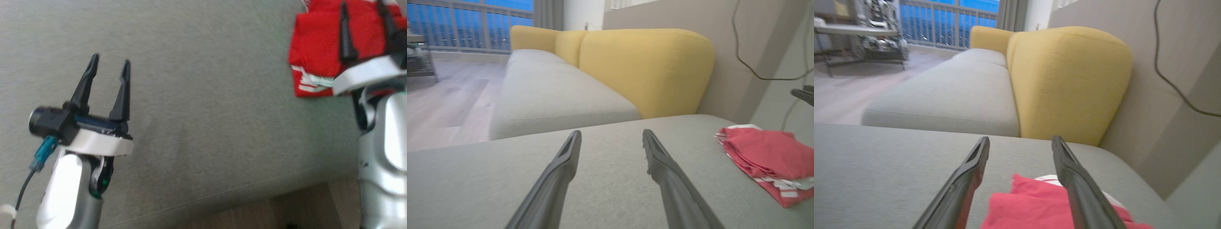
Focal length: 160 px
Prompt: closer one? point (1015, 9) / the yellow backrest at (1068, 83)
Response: The yellow backrest at (1068, 83)

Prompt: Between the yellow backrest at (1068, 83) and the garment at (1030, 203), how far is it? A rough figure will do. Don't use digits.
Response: Thirty-six centimetres

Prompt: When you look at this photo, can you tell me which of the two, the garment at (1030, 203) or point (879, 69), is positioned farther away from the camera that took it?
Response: Point (879, 69)

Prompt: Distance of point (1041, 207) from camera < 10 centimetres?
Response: No

